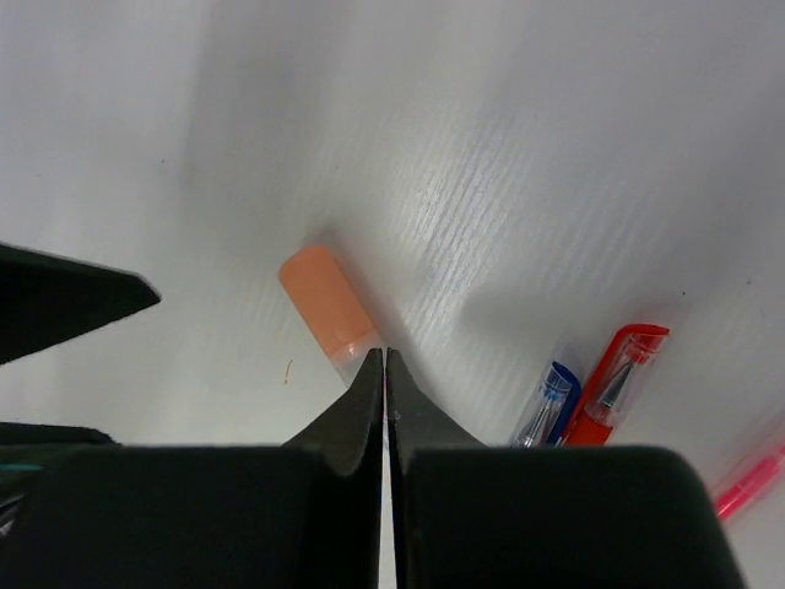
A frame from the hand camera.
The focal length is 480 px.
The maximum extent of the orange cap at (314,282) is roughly 0.041 meters.
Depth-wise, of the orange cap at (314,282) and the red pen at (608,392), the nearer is the red pen.
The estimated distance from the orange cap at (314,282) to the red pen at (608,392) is 0.110 meters.
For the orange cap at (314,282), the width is 0.023 meters.
